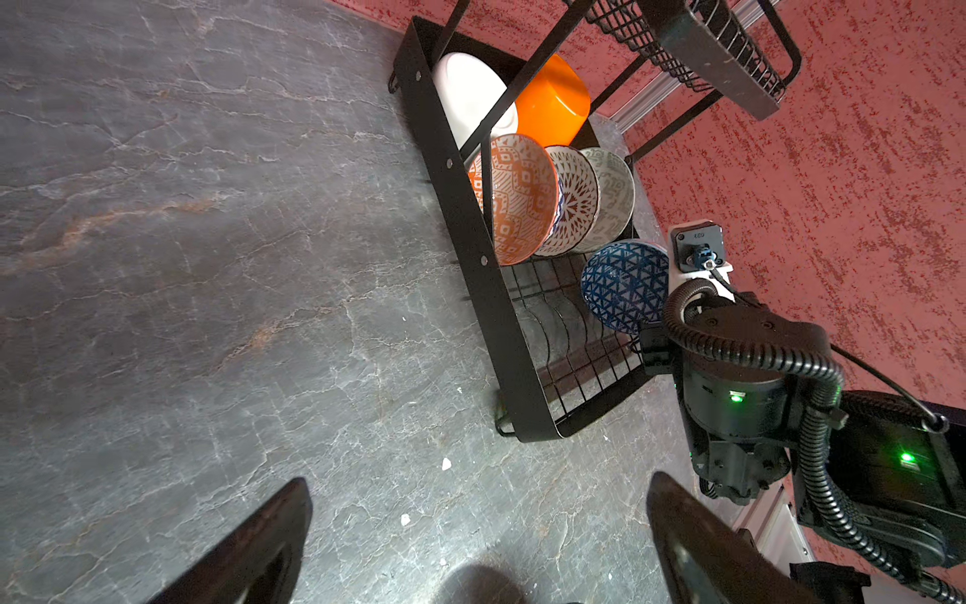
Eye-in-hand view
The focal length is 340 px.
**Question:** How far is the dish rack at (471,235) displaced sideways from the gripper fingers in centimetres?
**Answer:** left by 0.3 cm

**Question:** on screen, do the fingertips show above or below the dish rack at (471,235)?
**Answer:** below

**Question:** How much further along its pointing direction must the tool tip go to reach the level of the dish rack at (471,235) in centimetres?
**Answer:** 24.2 cm

